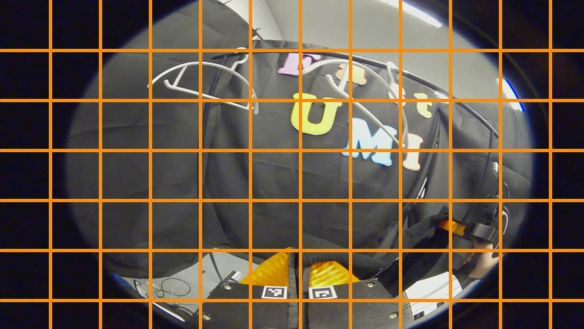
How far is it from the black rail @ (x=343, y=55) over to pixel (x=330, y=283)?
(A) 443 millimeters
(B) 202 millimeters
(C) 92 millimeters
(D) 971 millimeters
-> (A) 443 millimeters
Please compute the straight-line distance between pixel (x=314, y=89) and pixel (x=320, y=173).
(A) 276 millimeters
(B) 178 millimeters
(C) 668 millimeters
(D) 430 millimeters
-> (C) 668 millimeters
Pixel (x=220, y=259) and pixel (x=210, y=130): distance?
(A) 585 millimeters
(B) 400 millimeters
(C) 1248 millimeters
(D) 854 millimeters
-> (C) 1248 millimeters
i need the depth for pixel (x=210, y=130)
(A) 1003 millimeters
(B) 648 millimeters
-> (A) 1003 millimeters
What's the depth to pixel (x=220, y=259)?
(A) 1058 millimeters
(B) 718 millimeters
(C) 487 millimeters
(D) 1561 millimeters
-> (A) 1058 millimeters
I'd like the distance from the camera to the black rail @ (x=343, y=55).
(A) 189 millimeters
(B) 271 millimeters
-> (B) 271 millimeters
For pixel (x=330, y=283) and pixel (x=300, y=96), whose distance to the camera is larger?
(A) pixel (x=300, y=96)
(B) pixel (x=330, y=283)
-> (A) pixel (x=300, y=96)
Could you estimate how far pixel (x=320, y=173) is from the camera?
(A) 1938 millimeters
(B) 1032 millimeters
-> (B) 1032 millimeters
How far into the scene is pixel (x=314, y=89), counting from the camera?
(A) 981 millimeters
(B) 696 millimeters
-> (A) 981 millimeters
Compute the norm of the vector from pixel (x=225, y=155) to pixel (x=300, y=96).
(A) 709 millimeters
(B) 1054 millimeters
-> (A) 709 millimeters
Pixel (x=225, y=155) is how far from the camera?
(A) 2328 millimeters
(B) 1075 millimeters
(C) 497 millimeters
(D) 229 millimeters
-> (B) 1075 millimeters
